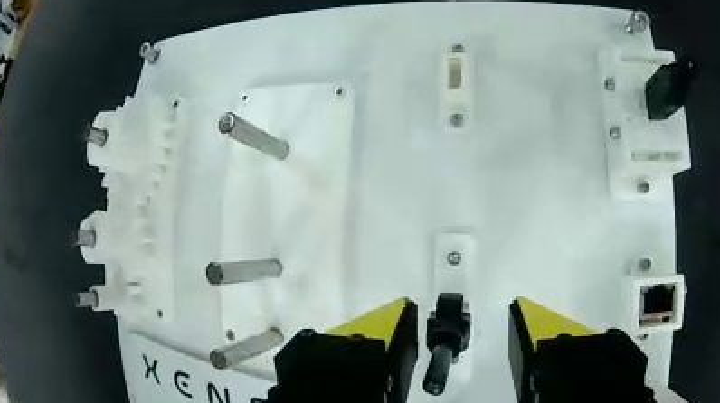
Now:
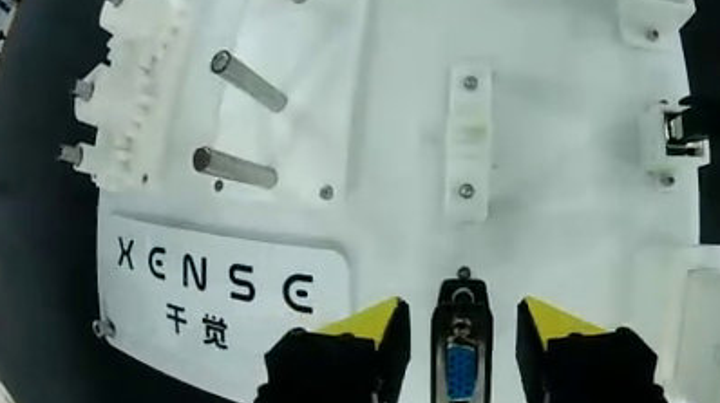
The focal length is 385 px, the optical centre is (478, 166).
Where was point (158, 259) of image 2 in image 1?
[183, 381]
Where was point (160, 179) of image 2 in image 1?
[174, 315]
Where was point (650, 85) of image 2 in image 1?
[636, 242]
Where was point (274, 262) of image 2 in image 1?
hidden
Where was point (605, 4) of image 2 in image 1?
[594, 150]
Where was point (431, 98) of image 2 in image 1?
[418, 269]
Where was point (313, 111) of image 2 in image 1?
[307, 277]
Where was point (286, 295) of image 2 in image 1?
out of view
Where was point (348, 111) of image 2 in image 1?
[340, 281]
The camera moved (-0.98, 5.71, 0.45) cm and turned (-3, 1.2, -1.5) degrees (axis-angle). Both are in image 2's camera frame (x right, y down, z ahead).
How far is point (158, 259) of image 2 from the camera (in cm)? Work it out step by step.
Same point in image 1: (183, 381)
Lens distortion: too large to triangulate
Estimated depth ≈ 12.7 cm
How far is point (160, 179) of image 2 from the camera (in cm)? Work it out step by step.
Same point in image 1: (174, 315)
Lens distortion: too large to triangulate
Estimated depth ≈ 13.3 cm
